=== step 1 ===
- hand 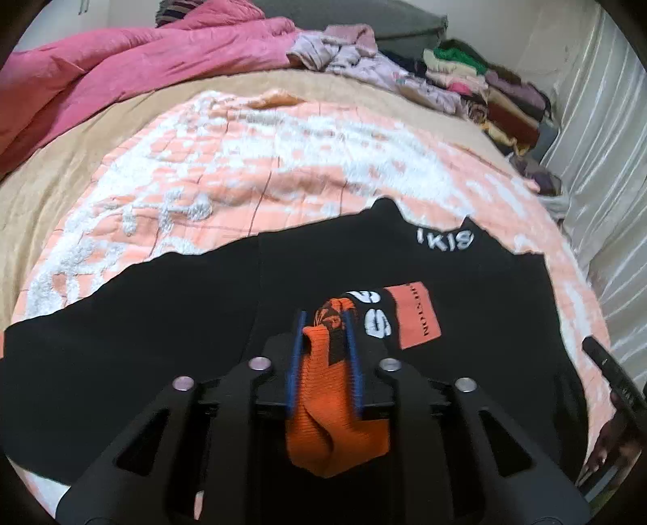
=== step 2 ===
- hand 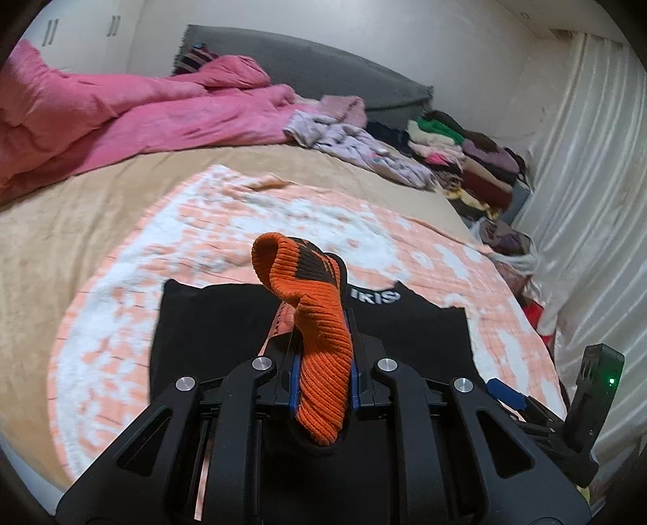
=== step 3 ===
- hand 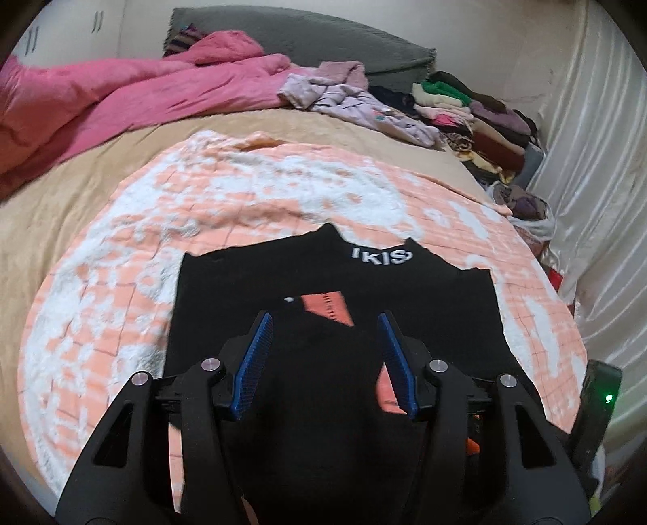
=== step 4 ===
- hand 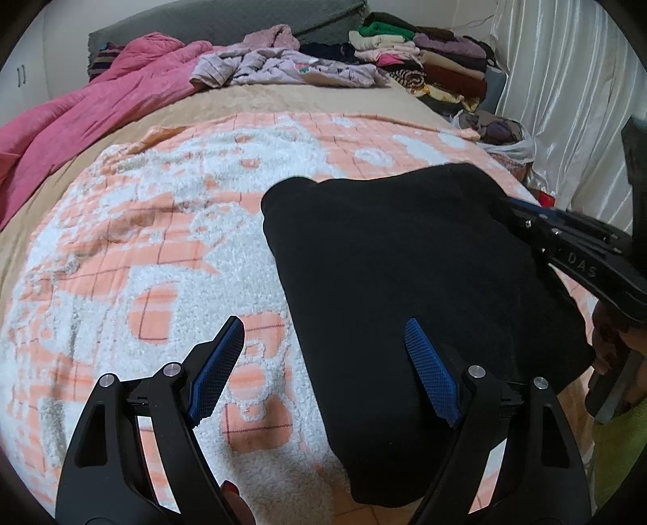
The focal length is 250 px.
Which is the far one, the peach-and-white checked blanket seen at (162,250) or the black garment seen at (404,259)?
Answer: the peach-and-white checked blanket
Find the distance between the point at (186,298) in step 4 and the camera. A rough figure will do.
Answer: about 184 mm
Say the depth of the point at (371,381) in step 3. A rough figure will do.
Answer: about 192 mm
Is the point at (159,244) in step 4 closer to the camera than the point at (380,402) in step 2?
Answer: no
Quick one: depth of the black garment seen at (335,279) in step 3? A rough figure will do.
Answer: about 269 mm
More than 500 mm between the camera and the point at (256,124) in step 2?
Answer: yes
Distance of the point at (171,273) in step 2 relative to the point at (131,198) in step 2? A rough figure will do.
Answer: about 258 mm
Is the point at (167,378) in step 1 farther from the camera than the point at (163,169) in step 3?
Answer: no
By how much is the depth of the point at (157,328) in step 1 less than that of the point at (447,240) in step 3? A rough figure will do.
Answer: 298 mm
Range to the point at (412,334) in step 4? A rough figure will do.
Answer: about 107 mm
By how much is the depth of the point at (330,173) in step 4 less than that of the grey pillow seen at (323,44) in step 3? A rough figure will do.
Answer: 1013 mm
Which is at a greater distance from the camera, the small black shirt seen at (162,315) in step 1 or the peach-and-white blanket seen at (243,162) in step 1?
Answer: the peach-and-white blanket
